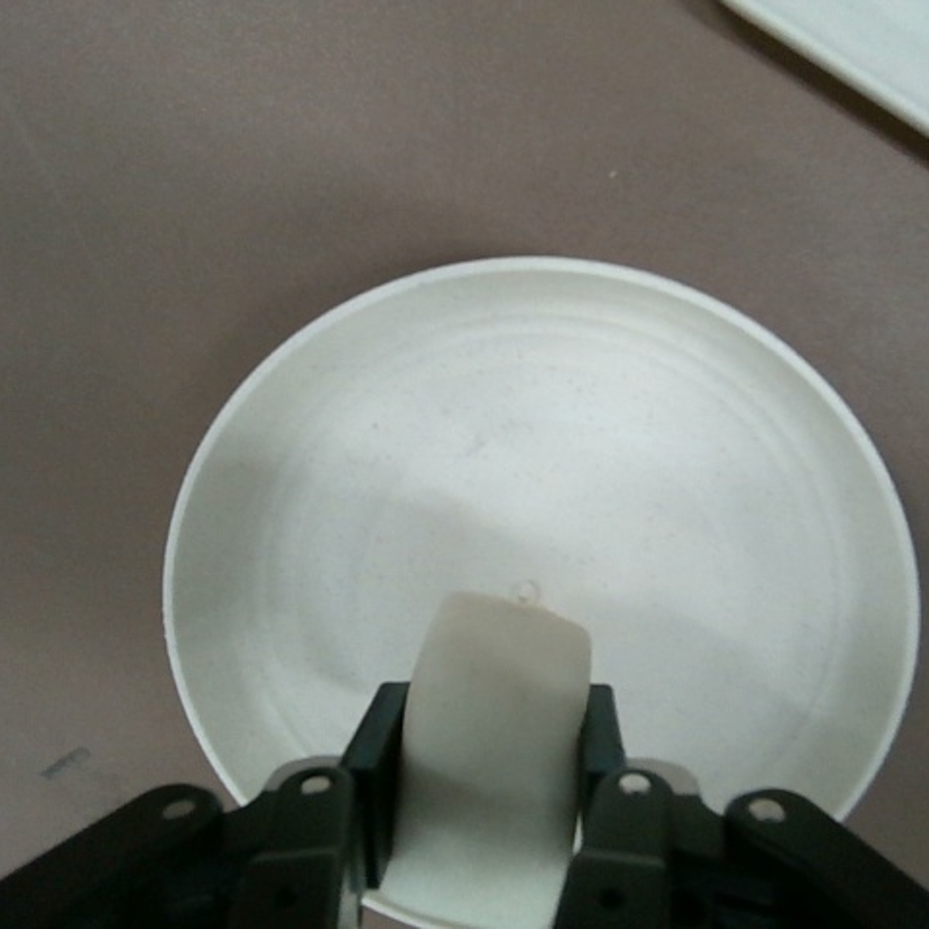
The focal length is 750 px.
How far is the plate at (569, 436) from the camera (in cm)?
18.7
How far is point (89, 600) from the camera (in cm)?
22.3
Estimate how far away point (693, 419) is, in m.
0.19
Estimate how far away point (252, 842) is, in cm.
11.0
